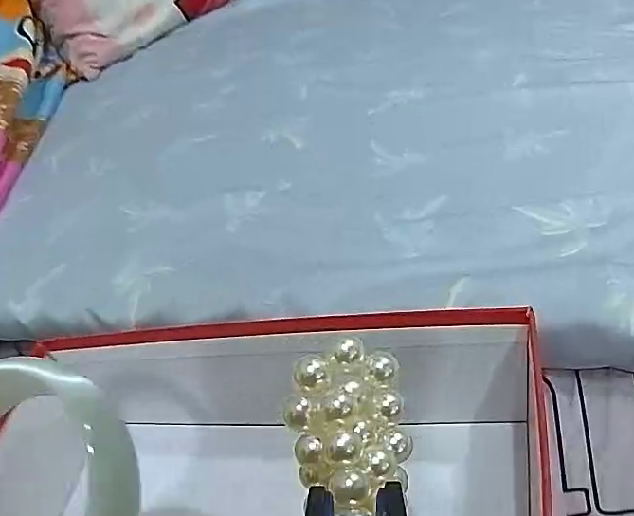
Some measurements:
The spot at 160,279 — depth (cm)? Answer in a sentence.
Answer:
The camera is separated from the spot at 160,279 by 32.6 centimetres.
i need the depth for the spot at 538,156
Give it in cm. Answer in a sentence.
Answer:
From where the picture was taken, the spot at 538,156 is about 33.0 centimetres away.
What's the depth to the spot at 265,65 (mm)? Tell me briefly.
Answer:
The spot at 265,65 sits 567 millimetres from the camera.
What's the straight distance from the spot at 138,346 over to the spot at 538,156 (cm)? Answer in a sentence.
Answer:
The actual distance between the spot at 138,346 and the spot at 538,156 is close to 24.5 centimetres.
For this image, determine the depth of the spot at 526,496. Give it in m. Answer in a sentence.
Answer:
From where the picture was taken, the spot at 526,496 is about 0.205 metres away.
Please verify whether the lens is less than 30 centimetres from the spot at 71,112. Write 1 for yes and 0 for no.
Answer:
0
